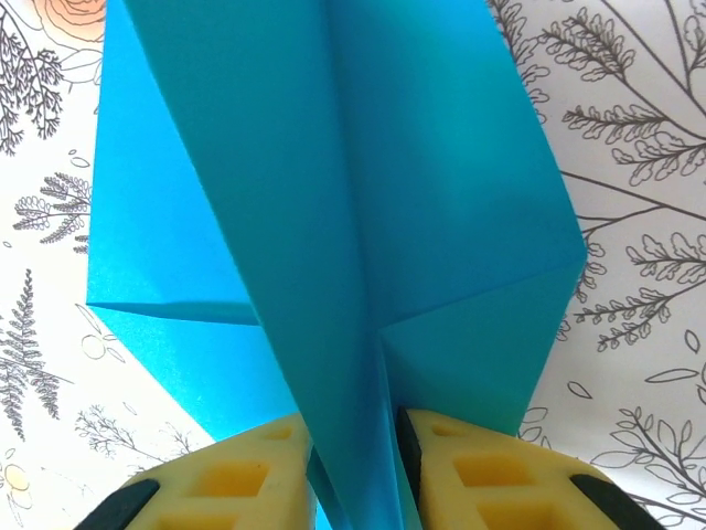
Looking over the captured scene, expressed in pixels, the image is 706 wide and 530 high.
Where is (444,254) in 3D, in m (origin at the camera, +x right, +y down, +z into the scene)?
(0.019, -0.002, 0.091)

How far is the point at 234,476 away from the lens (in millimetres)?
69

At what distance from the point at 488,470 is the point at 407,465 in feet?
0.050

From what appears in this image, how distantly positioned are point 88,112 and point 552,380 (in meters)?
0.134

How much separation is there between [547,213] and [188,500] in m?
0.080

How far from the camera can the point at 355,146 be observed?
91 millimetres

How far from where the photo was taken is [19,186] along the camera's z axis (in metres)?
0.124

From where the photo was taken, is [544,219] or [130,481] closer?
[130,481]

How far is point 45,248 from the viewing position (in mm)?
126

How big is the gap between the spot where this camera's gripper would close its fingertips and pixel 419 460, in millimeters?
26

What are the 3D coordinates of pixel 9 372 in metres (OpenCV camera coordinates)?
(-0.114, 0.036, 0.140)

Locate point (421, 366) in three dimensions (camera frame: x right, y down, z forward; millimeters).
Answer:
(14, 22, 93)

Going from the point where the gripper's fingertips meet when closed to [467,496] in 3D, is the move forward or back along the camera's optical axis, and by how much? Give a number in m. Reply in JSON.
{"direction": "back", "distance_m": 0.035}

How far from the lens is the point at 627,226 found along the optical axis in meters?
0.086

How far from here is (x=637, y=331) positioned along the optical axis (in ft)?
0.293

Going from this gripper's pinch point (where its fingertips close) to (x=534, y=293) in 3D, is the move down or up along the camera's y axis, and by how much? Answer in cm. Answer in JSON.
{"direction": "up", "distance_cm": 3.0}

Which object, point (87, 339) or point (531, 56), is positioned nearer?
point (531, 56)

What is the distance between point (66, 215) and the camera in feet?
0.399

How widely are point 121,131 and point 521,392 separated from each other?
0.105 m

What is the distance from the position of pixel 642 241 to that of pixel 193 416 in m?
0.108

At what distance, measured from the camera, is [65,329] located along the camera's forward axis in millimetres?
130

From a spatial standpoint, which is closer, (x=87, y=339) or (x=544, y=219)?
(x=544, y=219)

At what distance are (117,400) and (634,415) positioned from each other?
0.139 m

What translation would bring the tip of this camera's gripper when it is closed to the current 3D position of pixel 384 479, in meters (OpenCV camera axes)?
(0.005, 0.012, 0.001)

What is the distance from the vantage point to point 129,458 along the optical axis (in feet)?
0.439

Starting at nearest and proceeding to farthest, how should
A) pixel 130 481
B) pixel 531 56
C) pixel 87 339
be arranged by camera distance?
pixel 130 481
pixel 531 56
pixel 87 339

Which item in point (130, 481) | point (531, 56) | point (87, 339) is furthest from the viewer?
point (87, 339)
